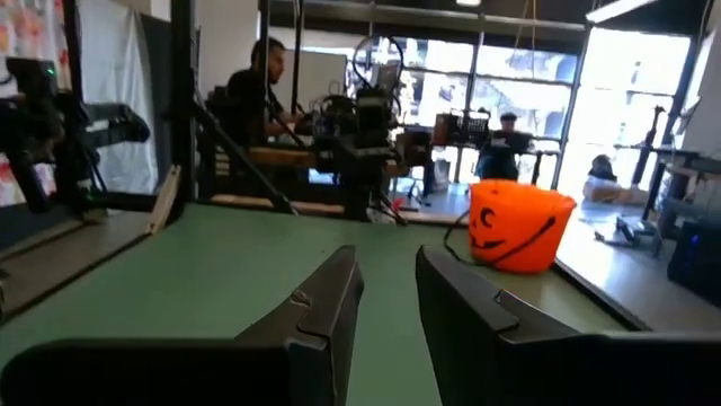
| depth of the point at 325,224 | 32 inches |
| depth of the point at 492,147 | 134 inches |
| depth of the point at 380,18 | 170 inches |
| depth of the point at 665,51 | 159 inches |
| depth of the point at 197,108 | 29 inches |
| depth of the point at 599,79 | 164 inches |
